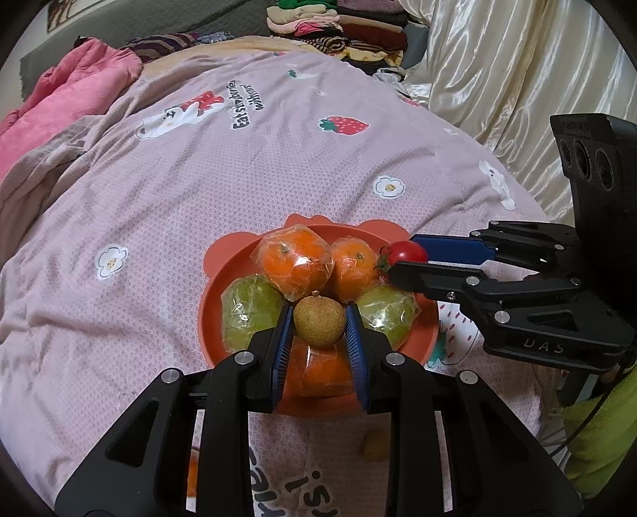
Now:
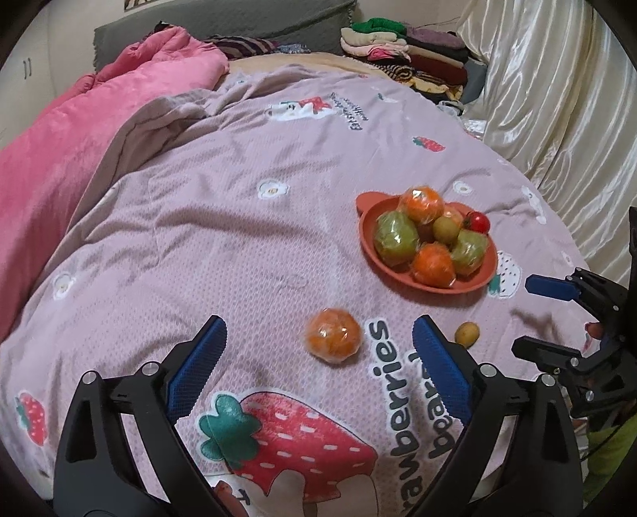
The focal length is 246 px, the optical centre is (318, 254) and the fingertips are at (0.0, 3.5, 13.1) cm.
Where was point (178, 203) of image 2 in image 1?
[31, 306]
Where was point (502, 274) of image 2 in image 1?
[450, 328]
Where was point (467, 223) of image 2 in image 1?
[383, 267]
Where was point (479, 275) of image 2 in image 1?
[408, 352]
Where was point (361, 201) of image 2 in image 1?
[209, 258]
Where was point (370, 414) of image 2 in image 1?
out of view
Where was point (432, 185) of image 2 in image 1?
[335, 197]
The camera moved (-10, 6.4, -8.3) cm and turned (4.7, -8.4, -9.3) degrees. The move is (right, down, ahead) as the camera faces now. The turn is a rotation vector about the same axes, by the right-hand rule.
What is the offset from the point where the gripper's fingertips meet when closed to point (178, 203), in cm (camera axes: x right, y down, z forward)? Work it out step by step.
Same point in image 1: (31, 306)
Lens distortion: too large to triangulate
Depth: about 21.2 cm
Right of the camera: about -13.9 cm
Down from the camera: about -5.1 cm
From the fingertips = (right, down, depth) - fingertips = (-13.9, -5.1, 21.2) - (0.0, 3.5, 13.1) = (-13.9, -8.6, 8.1) cm
If I closed now, would that point be between the fingertips? no
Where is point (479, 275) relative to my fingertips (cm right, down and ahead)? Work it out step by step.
Same point in image 1: (408, 352)
Lens distortion: significant, but it mostly cancels in the depth
Without the rotation = (408, 352) rotated by (-4.7, 8.4, 9.3) degrees = (435, 402)
Disparity in y = 402 - 275 = 127 px
Pixels from centre = 402 - 254 = 148 px
Depth = (focal length * move down - pixels from centre * move ahead) / disparity = (246 * 6.4 - 148 * (-8.3)) / 127 = (1574.4 - (-1228.4)) / 127 = 2802.8 / 127 = 22.1 cm
Right of the camera: about 17.2 cm
Down from the camera: about 2.2 cm
From the fingertips = (right, down, depth) - fingertips = (17.2, 2.2, 22.1) - (0.0, 3.5, 13.1) = (17.2, -1.3, 9.0) cm
If I closed now, would that point be between the fingertips? no
